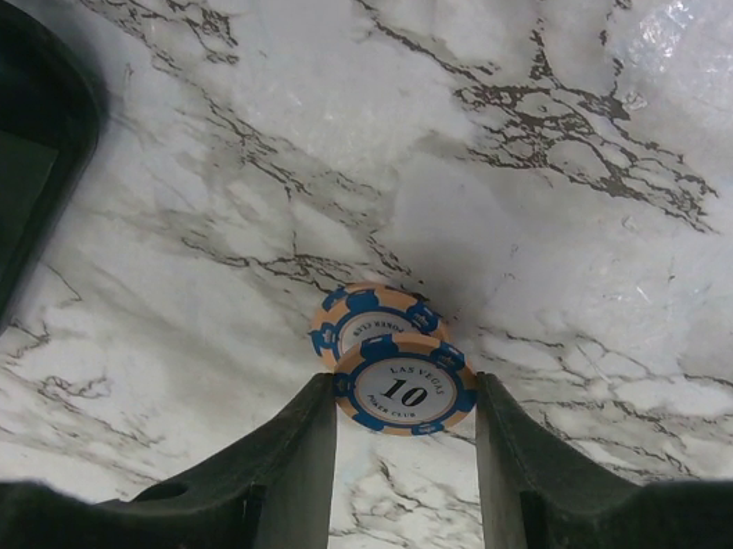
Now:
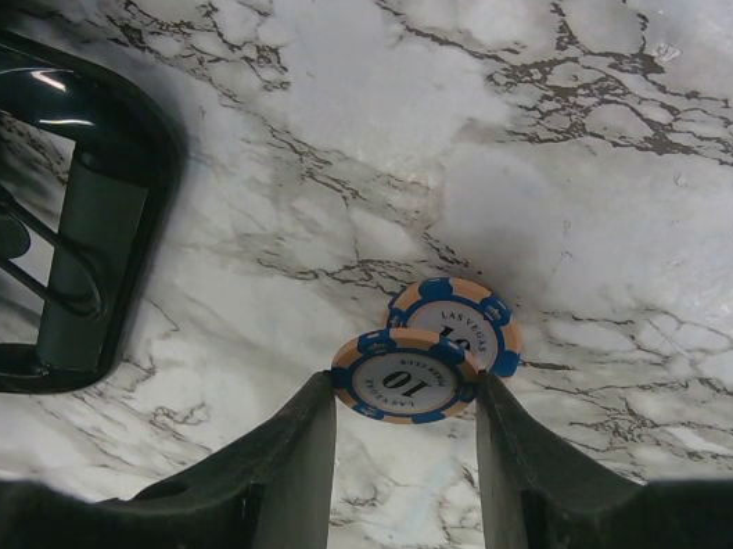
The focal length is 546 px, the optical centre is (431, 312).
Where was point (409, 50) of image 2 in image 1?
[377, 49]
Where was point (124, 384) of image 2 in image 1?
[8, 350]
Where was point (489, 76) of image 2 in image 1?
[458, 92]
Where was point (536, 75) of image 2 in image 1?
[506, 99]
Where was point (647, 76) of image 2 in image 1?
[613, 121]
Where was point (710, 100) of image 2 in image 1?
[666, 153]
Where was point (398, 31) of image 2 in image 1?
[367, 26]
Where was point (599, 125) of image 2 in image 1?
[560, 159]
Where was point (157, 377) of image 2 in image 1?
[50, 346]
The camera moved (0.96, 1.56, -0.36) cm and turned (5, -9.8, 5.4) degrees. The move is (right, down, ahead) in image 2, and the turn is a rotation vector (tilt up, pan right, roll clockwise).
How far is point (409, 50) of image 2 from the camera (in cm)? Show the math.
In image 1: (377, 49)
Lens distortion: small
Corrected for the turn = (377, 49) rotated by (-5, 9.8, -5.4) degrees = (449, 108)
Shift in y = 108 - 50 = 58 px
Pixels from centre = 108 - 312 = -204 px
Depth = (focal length · move down - pixels from centre · move ahead) / shift = (546 · 1.56 - (-204) · (-0.36)) / 58 = (851.76 - 73.44) / 58 = 778.32 / 58 = 13.4 cm
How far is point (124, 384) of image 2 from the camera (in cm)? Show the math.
In image 1: (8, 350)
Lens distortion: too large to triangulate
Depth ≈ 22.6 cm
